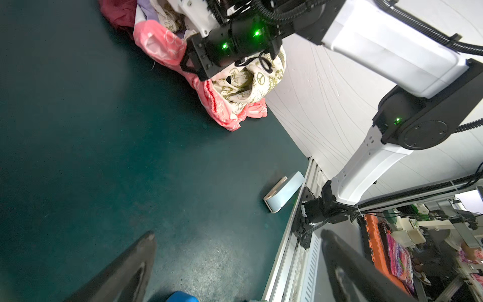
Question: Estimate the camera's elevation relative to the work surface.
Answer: 30.5cm

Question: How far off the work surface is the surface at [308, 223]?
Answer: 1.7cm

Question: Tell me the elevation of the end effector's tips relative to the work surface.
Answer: 22.2cm

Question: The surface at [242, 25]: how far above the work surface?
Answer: 22.7cm

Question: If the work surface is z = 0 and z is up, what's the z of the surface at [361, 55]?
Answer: 31.6cm

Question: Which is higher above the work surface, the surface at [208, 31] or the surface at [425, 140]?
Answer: the surface at [425, 140]

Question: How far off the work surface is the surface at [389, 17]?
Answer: 35.5cm

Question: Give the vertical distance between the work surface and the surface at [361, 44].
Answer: 32.2cm

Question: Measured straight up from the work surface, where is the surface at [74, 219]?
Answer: 0.0cm

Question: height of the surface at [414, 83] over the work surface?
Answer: 34.6cm

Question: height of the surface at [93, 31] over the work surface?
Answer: 0.0cm

